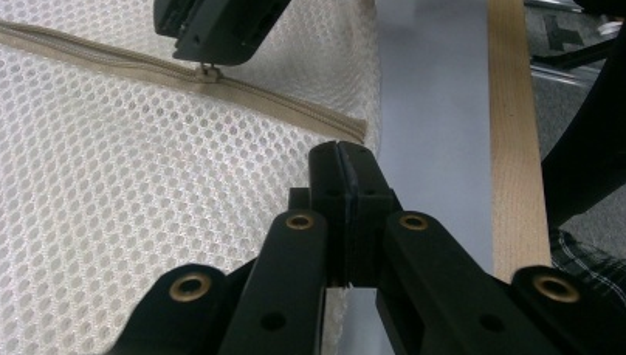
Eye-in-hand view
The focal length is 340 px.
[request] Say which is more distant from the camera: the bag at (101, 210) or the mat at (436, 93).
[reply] The mat is more distant.
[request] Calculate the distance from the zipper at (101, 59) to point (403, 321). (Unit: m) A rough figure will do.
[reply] Looks like 0.13 metres.
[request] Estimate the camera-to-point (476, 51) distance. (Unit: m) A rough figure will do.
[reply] It's about 0.15 metres away.
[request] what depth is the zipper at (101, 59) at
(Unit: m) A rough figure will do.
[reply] About 0.12 metres.
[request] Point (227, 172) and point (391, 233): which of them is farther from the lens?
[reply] Point (227, 172) is the farther one.
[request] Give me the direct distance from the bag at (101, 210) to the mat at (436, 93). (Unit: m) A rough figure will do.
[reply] Estimated: 0.13 metres.
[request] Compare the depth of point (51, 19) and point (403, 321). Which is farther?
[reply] Point (51, 19) is the more distant one.
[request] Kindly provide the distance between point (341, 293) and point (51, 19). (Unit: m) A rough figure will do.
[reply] My estimate is 0.15 metres.
